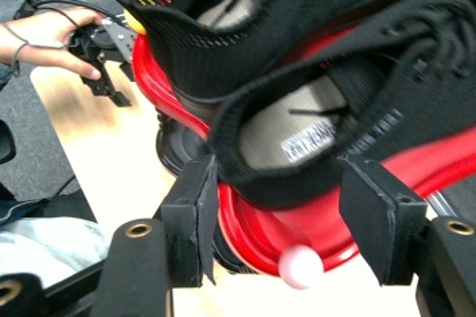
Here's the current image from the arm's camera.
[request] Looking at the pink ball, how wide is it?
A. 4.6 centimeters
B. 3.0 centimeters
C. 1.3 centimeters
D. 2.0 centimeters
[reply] B
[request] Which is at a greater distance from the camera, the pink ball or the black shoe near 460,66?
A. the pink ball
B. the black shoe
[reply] A
